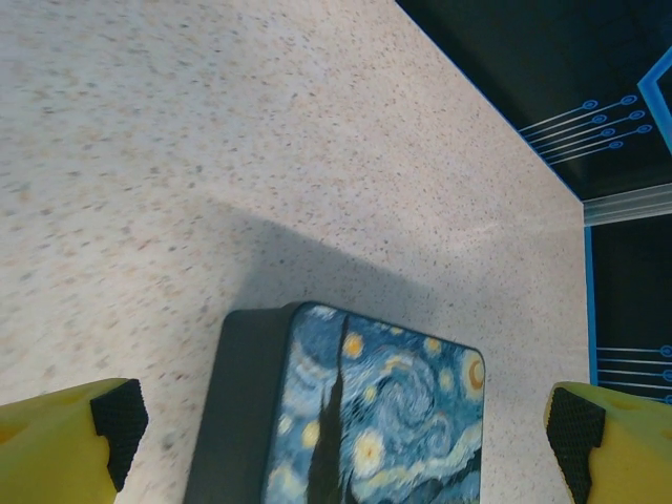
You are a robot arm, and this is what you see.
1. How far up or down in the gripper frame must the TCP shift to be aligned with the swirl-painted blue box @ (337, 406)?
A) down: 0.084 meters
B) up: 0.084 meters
A)
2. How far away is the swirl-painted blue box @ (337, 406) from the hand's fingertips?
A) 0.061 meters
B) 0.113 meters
B)
